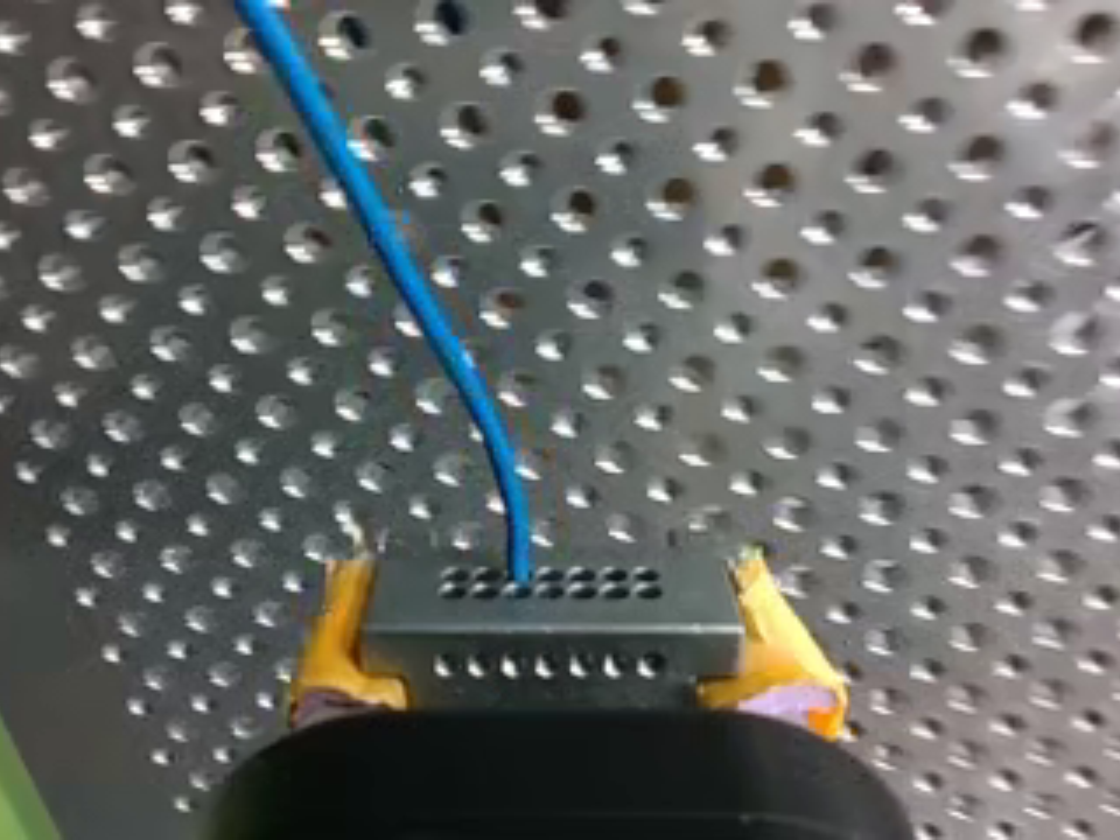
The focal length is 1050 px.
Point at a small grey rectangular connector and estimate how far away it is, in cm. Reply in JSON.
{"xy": [607, 635], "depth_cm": 11.2}
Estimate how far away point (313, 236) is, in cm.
23.6
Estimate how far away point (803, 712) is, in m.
0.114
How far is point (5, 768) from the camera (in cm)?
33.1
